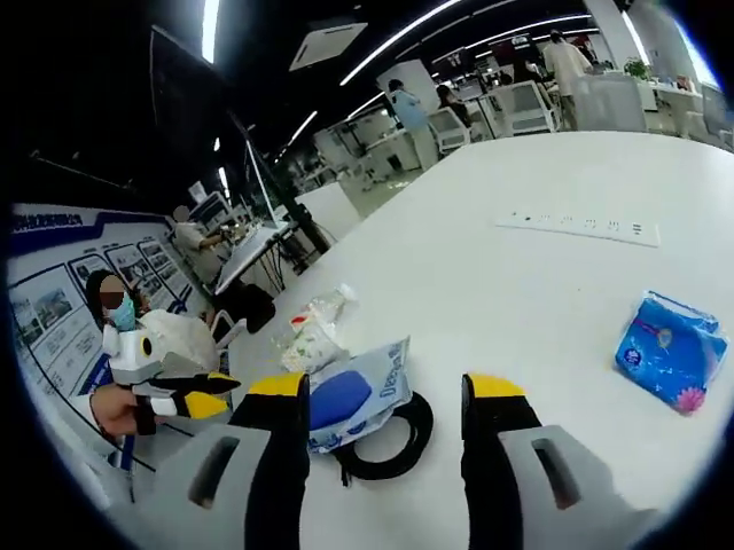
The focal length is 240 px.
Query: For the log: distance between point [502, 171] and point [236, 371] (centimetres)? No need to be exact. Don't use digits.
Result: Eighty-one centimetres.
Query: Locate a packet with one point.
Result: [350, 395]
